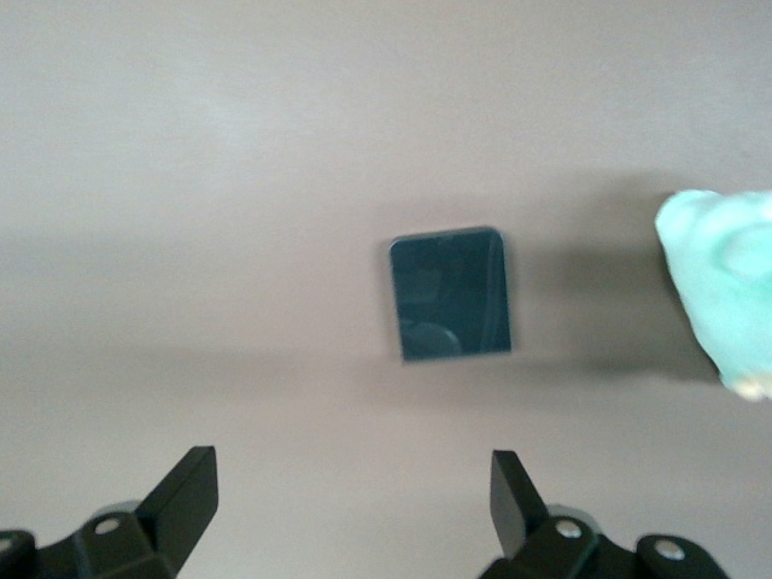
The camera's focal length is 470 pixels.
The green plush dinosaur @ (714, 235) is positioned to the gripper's right.
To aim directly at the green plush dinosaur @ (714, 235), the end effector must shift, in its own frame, up.
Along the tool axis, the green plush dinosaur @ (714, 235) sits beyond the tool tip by 7 cm.
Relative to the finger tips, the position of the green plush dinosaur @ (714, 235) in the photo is higher.
